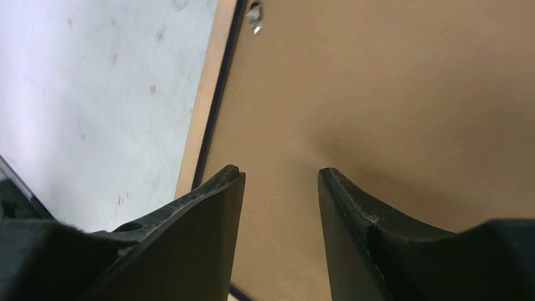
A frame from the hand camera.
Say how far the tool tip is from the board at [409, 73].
about 3.6 inches
